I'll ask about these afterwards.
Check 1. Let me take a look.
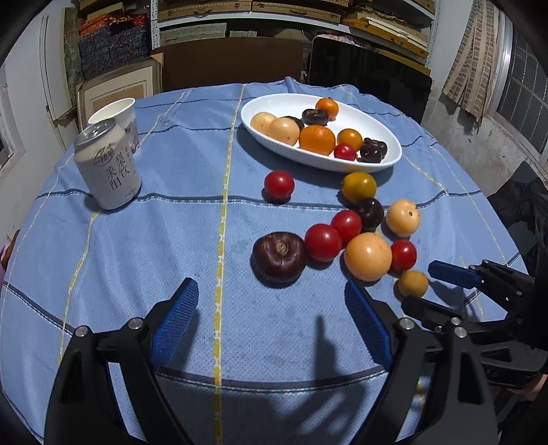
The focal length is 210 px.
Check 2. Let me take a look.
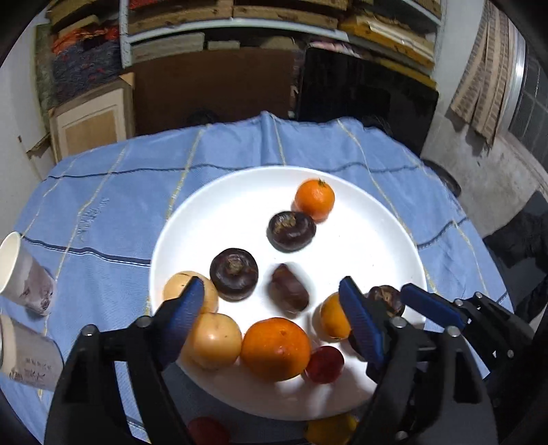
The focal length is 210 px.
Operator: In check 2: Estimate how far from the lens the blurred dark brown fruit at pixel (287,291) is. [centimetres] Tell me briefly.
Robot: Close to 14.5 cm.
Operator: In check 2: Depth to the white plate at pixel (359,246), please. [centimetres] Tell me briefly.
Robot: Its depth is about 21.8 cm.
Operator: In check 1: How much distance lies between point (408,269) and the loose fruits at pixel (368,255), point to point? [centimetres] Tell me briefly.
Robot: Close to 5.3 cm.
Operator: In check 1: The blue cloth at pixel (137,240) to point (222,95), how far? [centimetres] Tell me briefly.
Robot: About 41.0 cm apart.
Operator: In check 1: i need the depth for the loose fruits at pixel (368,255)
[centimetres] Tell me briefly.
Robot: Approximately 15.1 cm.
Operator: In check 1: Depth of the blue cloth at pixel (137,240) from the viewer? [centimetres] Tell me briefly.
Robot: It's about 17.1 cm away.
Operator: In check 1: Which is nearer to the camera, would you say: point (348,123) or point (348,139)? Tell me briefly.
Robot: Point (348,139) is closer to the camera.
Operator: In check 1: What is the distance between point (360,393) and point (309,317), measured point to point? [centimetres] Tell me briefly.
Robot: Close to 7.5 cm.
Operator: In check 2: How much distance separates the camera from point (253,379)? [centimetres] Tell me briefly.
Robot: It's about 12.1 cm away.
